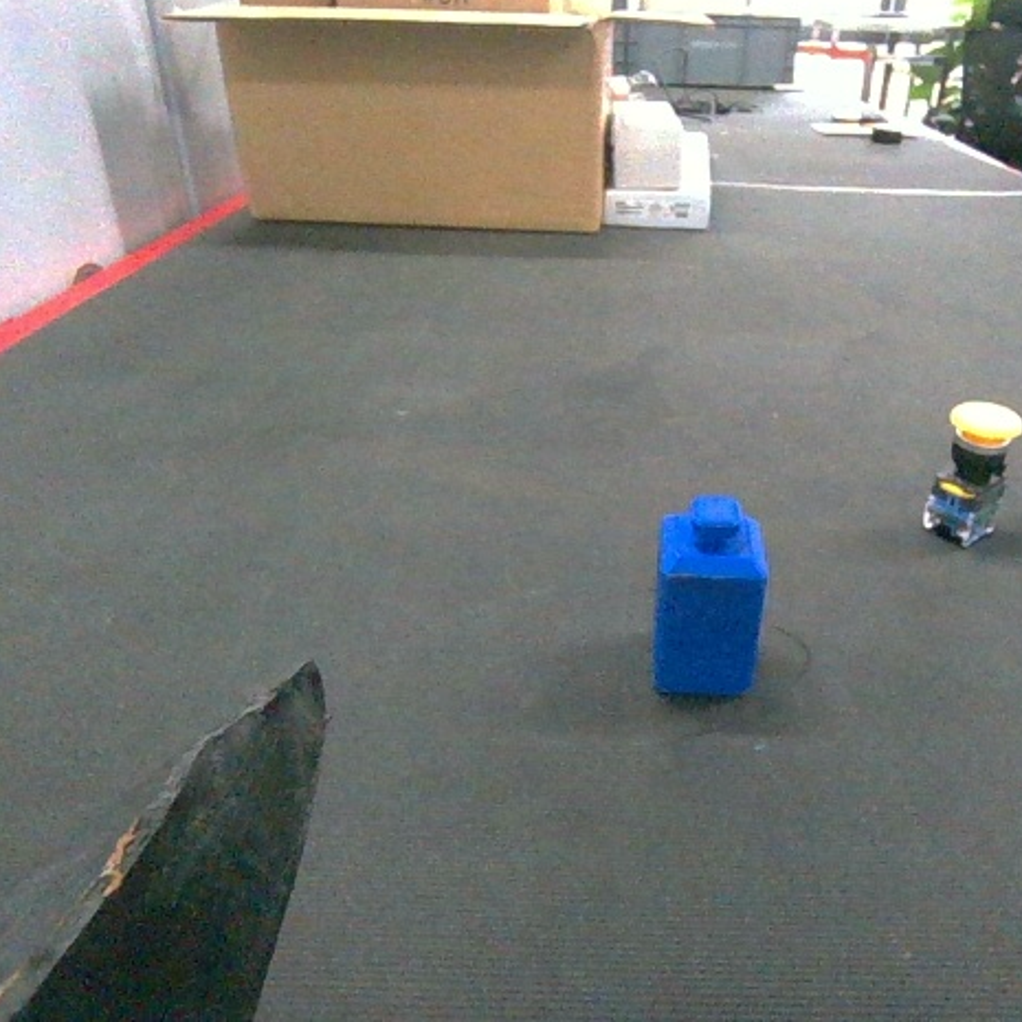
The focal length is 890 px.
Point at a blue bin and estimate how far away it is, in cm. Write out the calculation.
Location: (713, 572)
Endpoints: (657, 591), (764, 599)
Span in the image = sqrt((764 - 657)^2 + (599 - 591)^2) = 107 px
True span: about 4.7 cm
Depth = focal length * true span / span in the image = 890 * 4.7 / 107 = 39.1 cm
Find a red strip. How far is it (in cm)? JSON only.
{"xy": [18, 328], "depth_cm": 83.2}
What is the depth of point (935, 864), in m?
0.344
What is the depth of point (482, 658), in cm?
43.9
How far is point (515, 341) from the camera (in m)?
0.812
